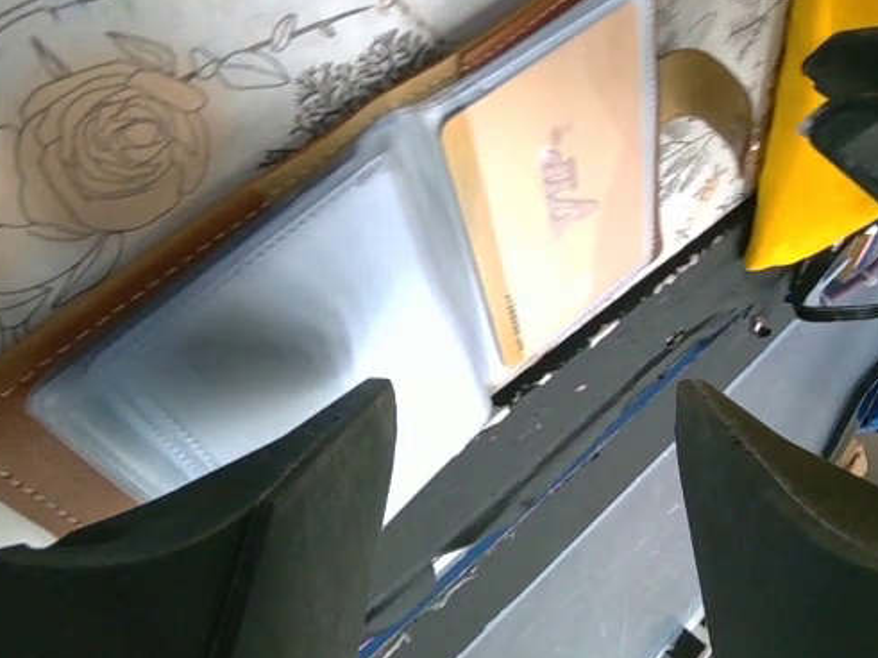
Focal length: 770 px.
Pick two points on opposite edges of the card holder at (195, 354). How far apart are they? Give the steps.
True span: about 15.1 cm
Edges: (51, 529), (657, 122)
Span in pixels = sqrt((657 - 51)^2 + (529 - 122)^2) = 730 px
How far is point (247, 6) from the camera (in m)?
0.112
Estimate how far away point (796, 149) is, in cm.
26.8
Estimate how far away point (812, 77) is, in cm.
17.5
